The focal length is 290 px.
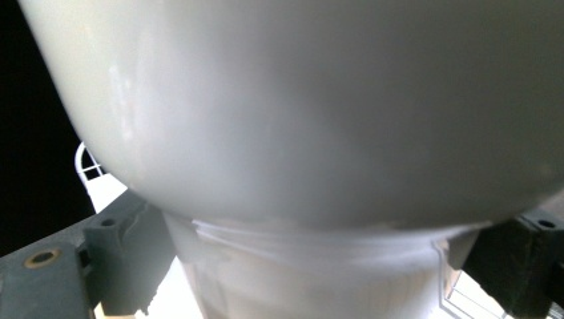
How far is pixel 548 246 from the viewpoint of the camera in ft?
0.203

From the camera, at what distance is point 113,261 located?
0.212 feet

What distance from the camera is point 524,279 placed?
65 mm

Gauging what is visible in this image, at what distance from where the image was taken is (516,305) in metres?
0.067

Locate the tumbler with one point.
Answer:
(299, 106)

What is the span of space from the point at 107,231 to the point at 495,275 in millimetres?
92

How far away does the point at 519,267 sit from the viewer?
66 millimetres

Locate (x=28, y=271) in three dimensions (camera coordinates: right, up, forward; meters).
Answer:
(-0.049, -0.022, 0.056)

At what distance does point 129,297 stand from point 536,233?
0.093 m

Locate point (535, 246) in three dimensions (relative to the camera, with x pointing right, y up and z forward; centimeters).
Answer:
(5.5, -1.9, 6.2)

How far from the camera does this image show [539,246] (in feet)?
0.203

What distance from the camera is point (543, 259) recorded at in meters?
0.063

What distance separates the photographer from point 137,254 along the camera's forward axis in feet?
0.227
